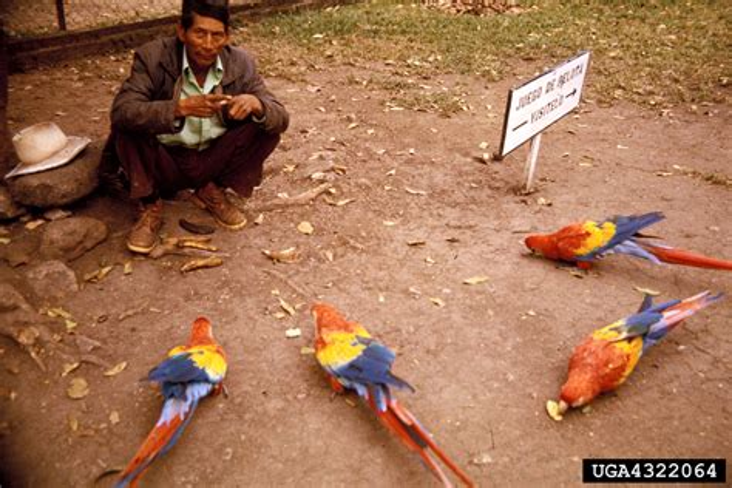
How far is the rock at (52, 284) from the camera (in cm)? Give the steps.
Opposite edges: (33, 292), (72, 269)
Real size ~ 24.7 cm
Size in the image = sqrt((72 - 33)**2 + (292 - 269)**2) = 45 px
Focal length ~ 550 px
Depth = focal length * real size / size in the image = 550 * 24.7 / 45 = 301.9 cm
